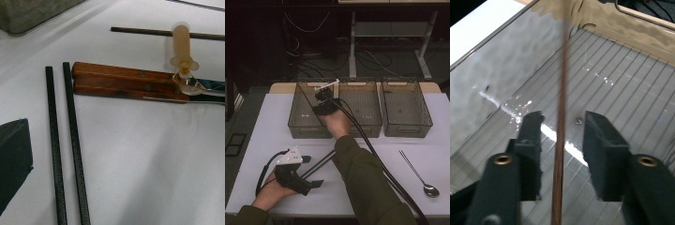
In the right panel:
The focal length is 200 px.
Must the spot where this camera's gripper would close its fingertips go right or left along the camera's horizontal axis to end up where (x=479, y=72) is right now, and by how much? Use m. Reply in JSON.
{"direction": "left", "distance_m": 0.066}

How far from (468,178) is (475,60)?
0.332 feet

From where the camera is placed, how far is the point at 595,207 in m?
0.16

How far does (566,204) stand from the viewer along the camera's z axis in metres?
0.16

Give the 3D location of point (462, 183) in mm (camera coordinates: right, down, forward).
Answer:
(-87, 61, 168)

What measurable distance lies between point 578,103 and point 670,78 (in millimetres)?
98

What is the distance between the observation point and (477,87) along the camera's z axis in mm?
168

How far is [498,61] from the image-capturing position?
0.17 m

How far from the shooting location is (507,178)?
59 millimetres

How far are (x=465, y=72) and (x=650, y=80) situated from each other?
6.95 inches

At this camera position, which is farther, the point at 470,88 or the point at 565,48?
the point at 565,48

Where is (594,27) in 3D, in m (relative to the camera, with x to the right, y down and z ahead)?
(0.040, -0.107, 0.261)

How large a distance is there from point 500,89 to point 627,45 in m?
0.15

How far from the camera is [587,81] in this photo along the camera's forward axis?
218 mm

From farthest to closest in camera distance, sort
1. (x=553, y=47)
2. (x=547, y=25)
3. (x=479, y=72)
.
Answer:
(x=553, y=47) → (x=547, y=25) → (x=479, y=72)

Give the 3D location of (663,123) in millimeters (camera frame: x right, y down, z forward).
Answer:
(89, 10, 191)

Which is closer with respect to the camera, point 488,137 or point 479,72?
point 479,72

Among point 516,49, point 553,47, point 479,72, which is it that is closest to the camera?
point 479,72

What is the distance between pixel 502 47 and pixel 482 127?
79mm

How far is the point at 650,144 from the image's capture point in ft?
0.59

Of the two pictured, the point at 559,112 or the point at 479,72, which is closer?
the point at 479,72

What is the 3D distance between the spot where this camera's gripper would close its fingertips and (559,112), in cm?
8.8

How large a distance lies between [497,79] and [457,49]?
0.12m

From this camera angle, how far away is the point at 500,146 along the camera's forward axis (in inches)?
7.26

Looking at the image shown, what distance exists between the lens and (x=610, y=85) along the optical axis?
0.706 feet

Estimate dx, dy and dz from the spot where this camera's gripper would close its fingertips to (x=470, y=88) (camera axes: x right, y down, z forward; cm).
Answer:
(-7.4, -2.6, 5.0)

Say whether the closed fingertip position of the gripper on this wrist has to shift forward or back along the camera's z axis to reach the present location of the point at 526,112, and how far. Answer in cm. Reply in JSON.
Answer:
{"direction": "forward", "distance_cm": 8.9}
